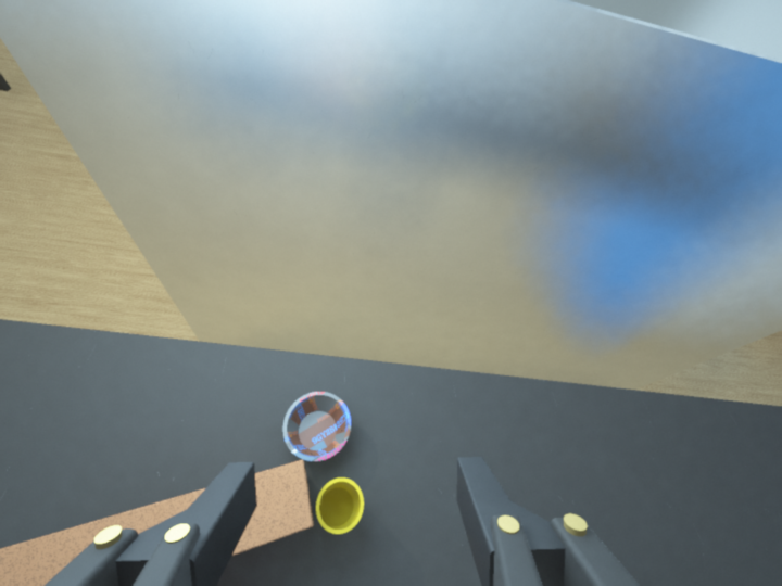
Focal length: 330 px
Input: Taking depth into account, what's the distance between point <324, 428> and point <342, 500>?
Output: ~8.9 centimeters.
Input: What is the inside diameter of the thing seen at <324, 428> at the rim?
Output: ~7.5 centimeters.
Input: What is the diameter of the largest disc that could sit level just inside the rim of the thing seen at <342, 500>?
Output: ~4.3 centimeters.
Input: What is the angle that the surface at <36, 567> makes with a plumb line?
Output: ~90°.
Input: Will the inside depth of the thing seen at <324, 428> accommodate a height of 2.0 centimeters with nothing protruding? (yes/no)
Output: Yes.
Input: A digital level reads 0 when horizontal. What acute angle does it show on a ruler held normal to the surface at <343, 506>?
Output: ~90°.
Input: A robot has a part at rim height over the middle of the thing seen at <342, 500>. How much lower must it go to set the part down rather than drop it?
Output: ~6.3 centimeters.
